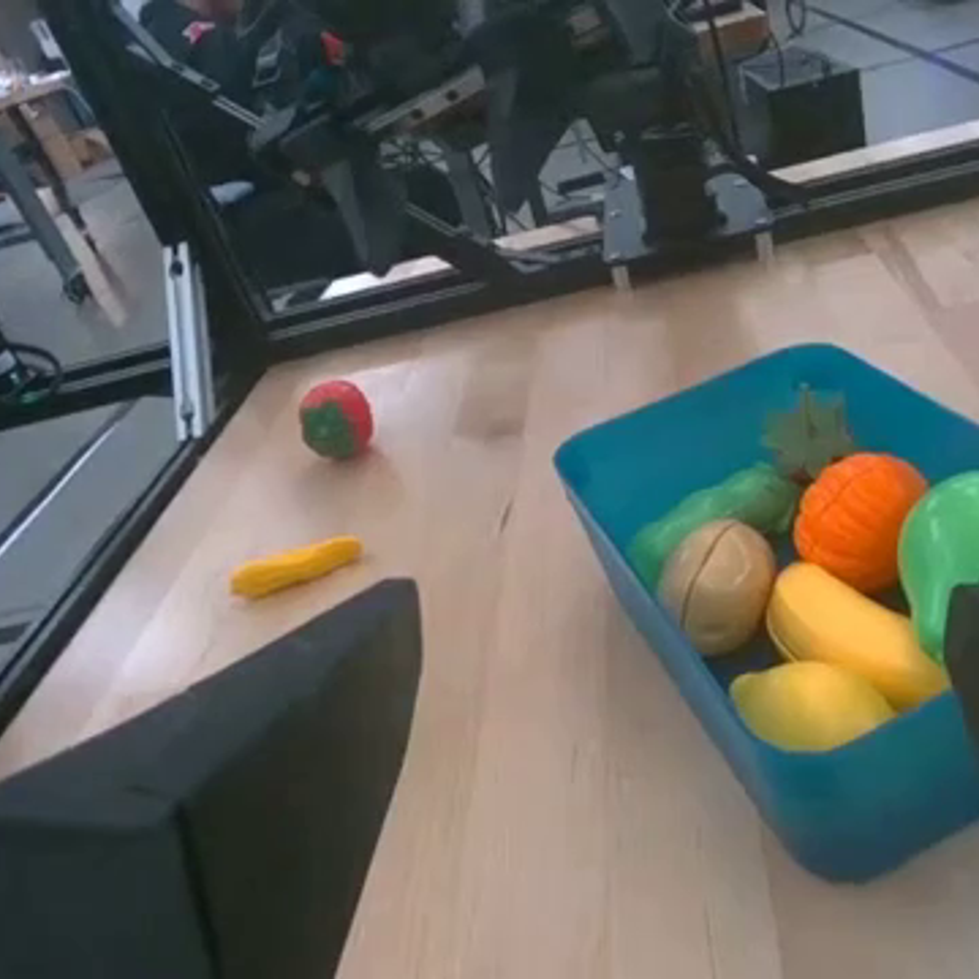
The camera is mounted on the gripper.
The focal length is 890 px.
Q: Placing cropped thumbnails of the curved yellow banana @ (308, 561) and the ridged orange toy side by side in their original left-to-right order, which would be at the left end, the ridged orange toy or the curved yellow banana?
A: the curved yellow banana
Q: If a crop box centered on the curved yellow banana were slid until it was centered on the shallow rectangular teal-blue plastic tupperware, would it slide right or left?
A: right
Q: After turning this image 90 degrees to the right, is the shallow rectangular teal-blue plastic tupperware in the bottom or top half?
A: bottom
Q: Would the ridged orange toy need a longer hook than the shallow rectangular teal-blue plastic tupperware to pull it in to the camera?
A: yes
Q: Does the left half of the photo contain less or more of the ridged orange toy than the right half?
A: less
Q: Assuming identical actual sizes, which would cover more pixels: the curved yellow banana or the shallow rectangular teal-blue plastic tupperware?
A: the shallow rectangular teal-blue plastic tupperware
